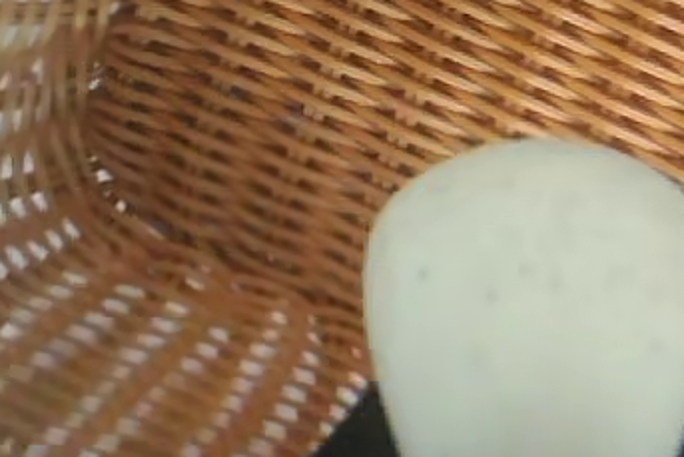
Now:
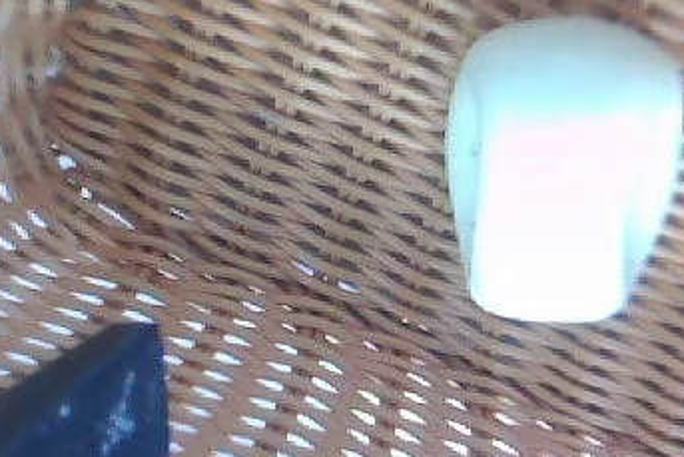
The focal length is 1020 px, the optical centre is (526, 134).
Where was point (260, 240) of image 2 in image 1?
[288, 249]
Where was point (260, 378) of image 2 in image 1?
[285, 385]
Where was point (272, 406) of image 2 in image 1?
[294, 414]
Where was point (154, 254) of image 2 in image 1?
[184, 265]
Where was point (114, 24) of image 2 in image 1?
[153, 36]
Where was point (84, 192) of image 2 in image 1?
[119, 205]
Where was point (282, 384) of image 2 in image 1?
[306, 391]
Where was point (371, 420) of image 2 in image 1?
hidden
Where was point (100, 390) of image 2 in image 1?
on the gripper
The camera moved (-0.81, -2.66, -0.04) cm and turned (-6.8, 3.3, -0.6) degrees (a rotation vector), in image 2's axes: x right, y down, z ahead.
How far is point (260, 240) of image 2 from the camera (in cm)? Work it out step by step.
Match in image 1: (288, 249)
Lens distortion: small
With the camera's turn undone = (288, 249) rotated by (6.8, -3.3, 0.6) degrees = (226, 125)
Shift in y = 125 - 240 = -115 px
Pixels from centre = 125 - 134 = -9 px
Depth = (focal length * move down - pixels from centre * move ahead) / shift = (1020 * (-2.66) - (-9) * (-0.04)) / (-115) = (-2713.2 - 0.36) / (-115) = -2713.56 / (-115) = 23.6 cm
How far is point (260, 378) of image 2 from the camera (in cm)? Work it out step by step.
Match in image 1: (285, 385)
Lens distortion: small
With the camera's turn undone = (285, 385) rotated by (6.8, -3.3, 0.6) degrees = (226, 260)
Shift in y = 260 - 378 = -118 px
Pixels from centre = 260 - 134 = 126 px
Depth = (focal length * move down - pixels from centre * move ahead) / shift = (1020 * (-2.66) - 126 * (-0.04)) / (-118) = (-2713.2 - (-5.04)) / (-118) = -2708.16 / (-118) = 23.0 cm
